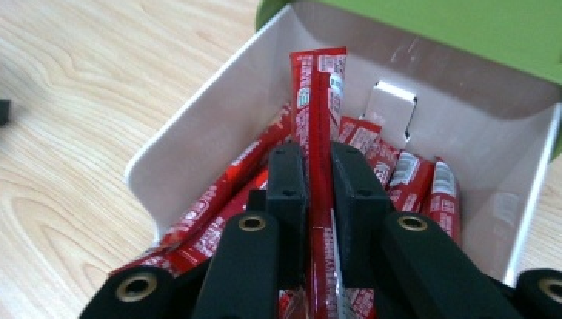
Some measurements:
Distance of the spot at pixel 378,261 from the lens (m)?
0.077
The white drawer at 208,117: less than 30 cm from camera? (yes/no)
Yes
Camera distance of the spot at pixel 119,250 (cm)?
22.8
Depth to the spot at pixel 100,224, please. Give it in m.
0.239
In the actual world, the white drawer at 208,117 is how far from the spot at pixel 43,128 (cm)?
22.1
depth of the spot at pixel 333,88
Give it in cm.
13.0
